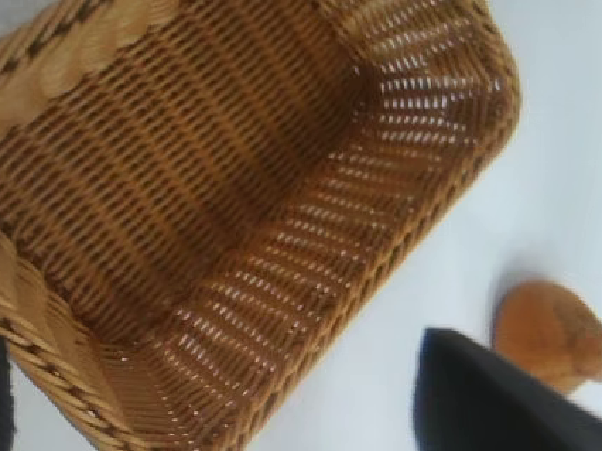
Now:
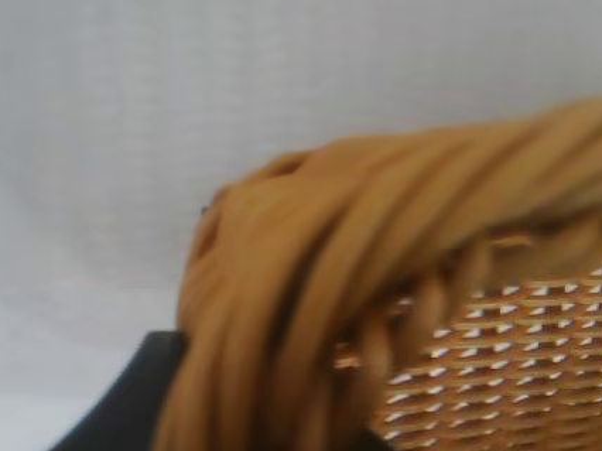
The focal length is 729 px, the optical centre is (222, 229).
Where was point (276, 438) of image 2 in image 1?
on the gripper
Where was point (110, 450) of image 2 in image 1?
on the gripper
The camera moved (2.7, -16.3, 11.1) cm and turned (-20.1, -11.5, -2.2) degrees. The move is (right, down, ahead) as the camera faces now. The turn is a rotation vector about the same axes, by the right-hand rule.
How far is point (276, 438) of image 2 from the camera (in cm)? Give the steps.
Match in image 1: it moves with the camera, so can't triangulate
Depth by eye ≈ 8.5 cm
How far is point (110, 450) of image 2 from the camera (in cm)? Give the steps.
Match in image 1: it moves with the camera, so can't triangulate
Depth by eye ≈ 8.1 cm
